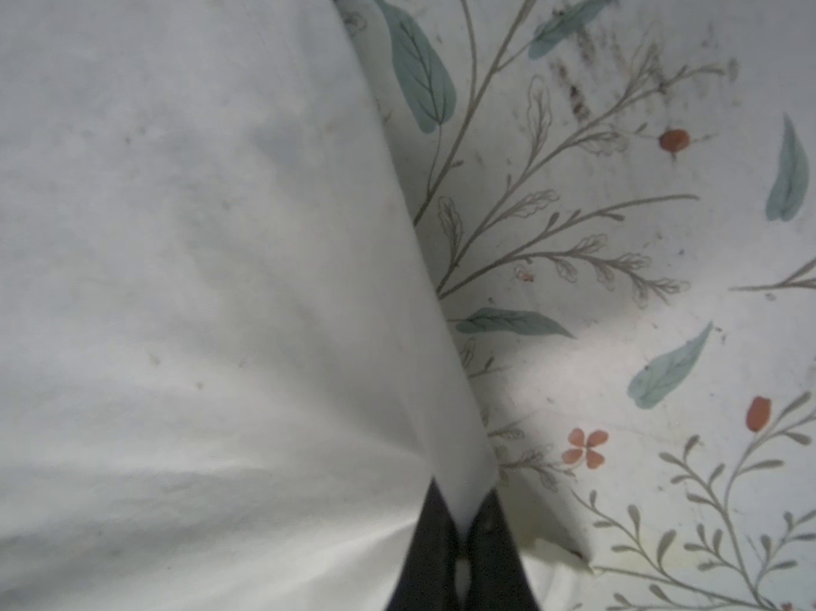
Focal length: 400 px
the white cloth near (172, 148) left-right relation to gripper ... left
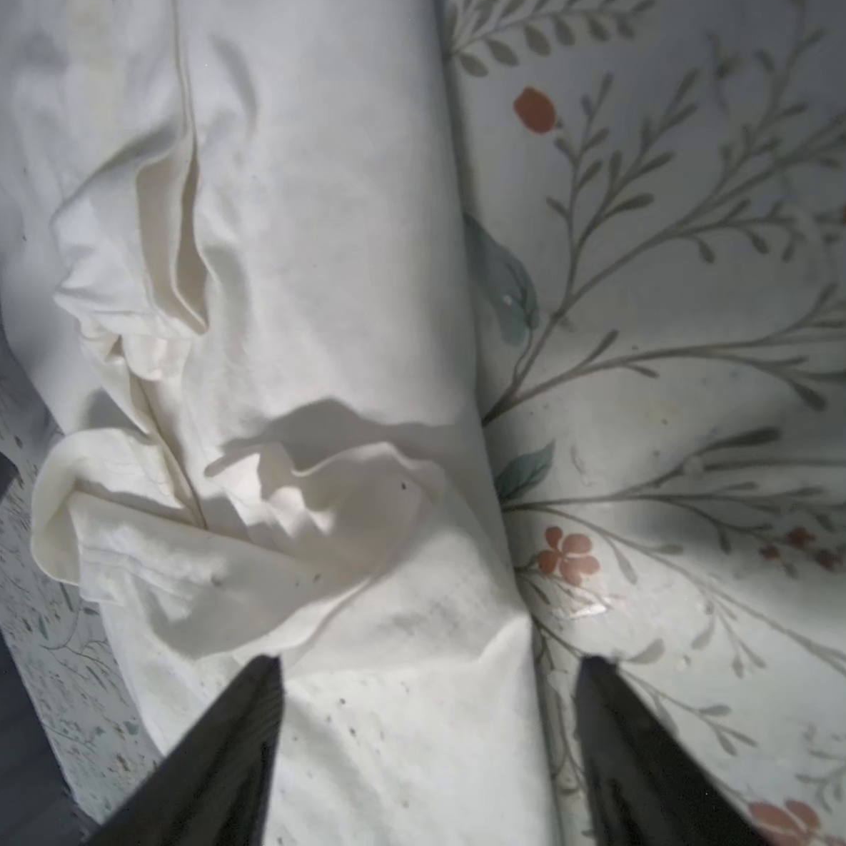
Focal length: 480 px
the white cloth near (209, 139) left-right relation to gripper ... left
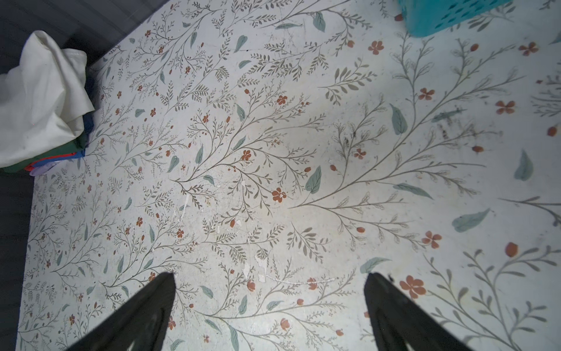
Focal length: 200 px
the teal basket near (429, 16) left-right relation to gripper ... right
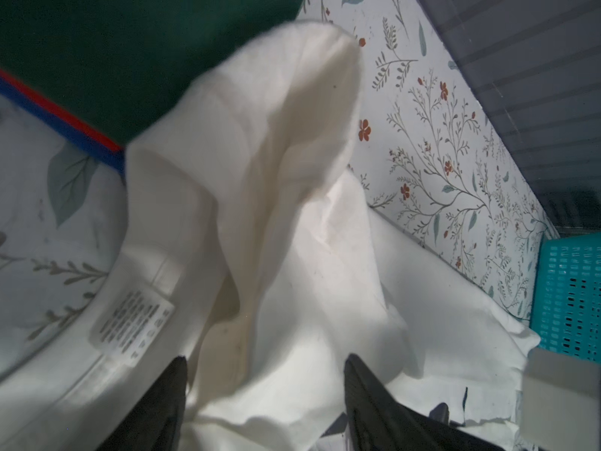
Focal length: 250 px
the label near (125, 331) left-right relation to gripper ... left
